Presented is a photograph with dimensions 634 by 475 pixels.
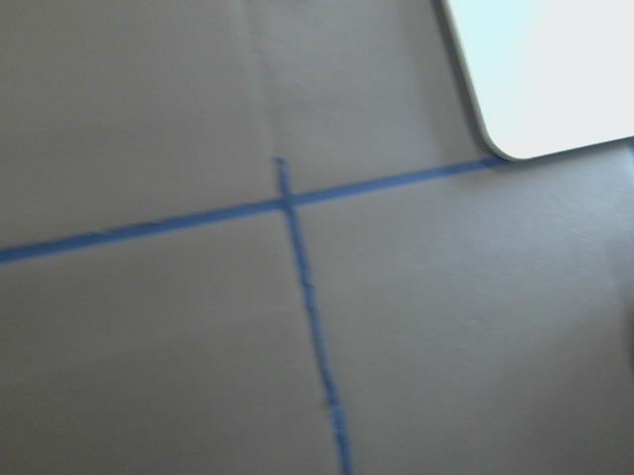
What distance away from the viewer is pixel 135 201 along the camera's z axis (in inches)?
13.19

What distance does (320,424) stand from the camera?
346mm

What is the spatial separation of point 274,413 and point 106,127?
9.59 inches

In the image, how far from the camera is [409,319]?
15.09 inches

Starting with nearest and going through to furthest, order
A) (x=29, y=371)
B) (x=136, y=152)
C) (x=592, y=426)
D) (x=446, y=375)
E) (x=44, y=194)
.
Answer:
1. (x=29, y=371)
2. (x=44, y=194)
3. (x=136, y=152)
4. (x=446, y=375)
5. (x=592, y=426)

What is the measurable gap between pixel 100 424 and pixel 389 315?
224 mm

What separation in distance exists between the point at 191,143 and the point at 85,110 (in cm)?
7.8

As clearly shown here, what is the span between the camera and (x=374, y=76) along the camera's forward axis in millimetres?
415

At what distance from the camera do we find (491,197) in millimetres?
429

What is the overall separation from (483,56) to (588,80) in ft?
0.44

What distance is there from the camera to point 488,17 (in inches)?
18.41

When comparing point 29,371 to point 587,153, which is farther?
point 587,153

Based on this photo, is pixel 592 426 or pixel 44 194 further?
pixel 592 426

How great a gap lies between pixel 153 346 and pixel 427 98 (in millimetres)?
317

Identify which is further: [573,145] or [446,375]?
[573,145]

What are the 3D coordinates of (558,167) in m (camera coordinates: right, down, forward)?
(0.240, -0.072, 0.458)

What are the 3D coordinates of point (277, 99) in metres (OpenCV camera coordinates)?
(-0.033, -0.117, 0.383)

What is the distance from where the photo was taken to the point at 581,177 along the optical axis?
1.531 ft

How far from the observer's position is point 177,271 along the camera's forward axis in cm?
33.5

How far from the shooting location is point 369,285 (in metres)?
0.38

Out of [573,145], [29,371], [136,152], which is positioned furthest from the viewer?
[573,145]

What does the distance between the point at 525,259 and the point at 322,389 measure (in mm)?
226

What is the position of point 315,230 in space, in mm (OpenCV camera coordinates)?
(-2, -8, 372)
